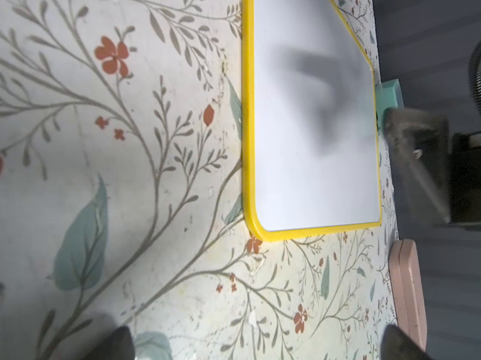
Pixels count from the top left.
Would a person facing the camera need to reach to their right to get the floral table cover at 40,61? yes
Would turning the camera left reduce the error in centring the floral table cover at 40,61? yes
